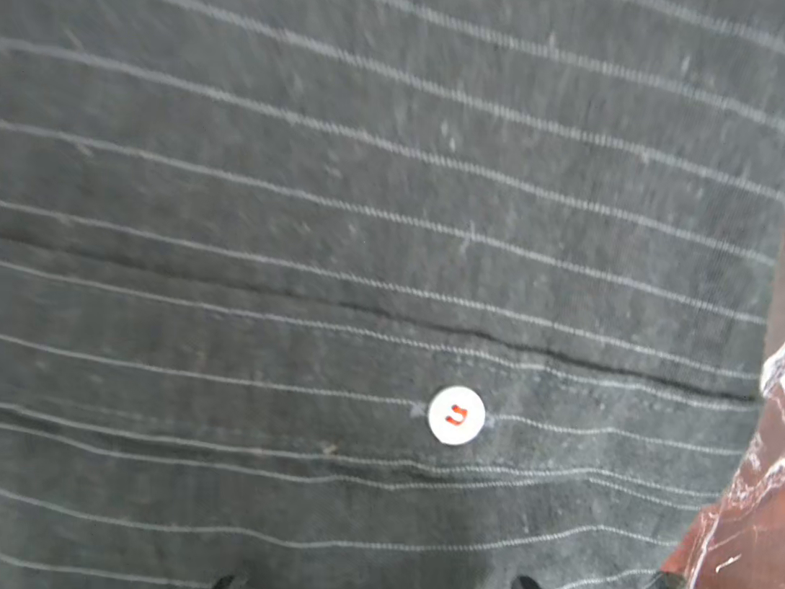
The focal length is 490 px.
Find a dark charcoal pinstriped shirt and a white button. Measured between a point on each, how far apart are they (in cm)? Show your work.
Dark charcoal pinstriped shirt: pixel (374, 153), depth ≈ 8.9 cm
White button: pixel (455, 408), depth ≈ 9.9 cm
Difference across the image ≈ 4.8 cm
Depth difference = 9.9 - 8.9 = 1.0 cm
Total distance = √(difference across the image² + depth difference²) = √(4.8² + 1.0²) = 4.9 cm
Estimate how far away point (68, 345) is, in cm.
8.6
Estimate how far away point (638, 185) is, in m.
0.098
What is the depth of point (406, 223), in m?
0.092
